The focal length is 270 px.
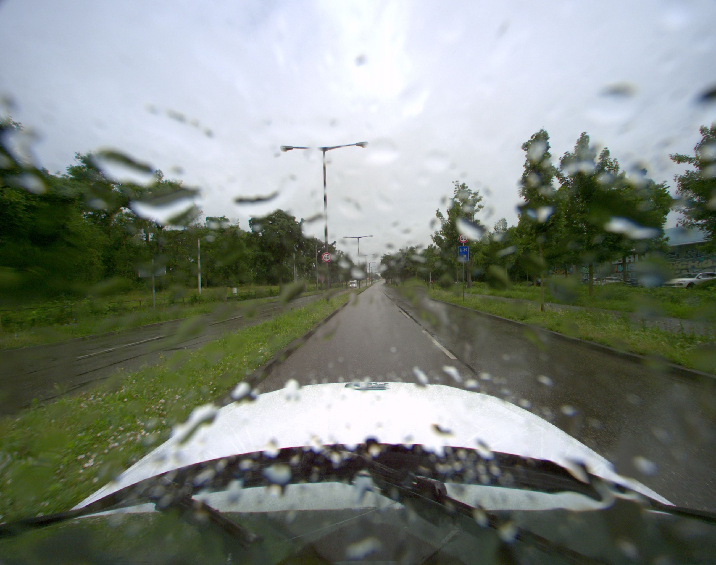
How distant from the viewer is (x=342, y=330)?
8.37 metres

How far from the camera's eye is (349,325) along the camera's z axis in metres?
9.21

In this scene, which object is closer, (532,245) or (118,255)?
(532,245)

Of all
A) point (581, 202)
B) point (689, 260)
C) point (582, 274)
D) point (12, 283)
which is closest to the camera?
point (581, 202)

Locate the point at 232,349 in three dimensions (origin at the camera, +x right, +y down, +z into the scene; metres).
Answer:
(-2.66, 1.38, 5.48)

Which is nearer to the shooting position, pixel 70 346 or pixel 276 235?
pixel 70 346

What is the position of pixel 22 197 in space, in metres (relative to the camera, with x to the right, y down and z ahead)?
(-9.75, -2.36, 7.67)

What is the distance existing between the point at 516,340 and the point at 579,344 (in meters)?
1.33

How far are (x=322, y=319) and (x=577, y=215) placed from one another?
43.9 feet

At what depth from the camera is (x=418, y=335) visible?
24.5 ft

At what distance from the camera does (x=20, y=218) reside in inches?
330

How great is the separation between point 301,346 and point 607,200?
16315 mm

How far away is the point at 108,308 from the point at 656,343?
74.3ft

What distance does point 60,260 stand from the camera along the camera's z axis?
23.1 m

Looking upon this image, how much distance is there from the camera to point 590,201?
44.0 ft

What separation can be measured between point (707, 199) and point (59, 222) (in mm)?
29126

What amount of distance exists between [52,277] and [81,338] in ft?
65.8

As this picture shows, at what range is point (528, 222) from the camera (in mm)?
9721

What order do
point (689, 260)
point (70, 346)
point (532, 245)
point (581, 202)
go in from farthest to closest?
1. point (689, 260)
2. point (532, 245)
3. point (581, 202)
4. point (70, 346)

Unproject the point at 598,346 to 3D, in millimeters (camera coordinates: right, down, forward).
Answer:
(5082, 1391, 5787)

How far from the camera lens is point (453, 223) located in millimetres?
18942

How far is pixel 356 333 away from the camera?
25.5 feet

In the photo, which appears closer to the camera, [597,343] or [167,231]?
[597,343]
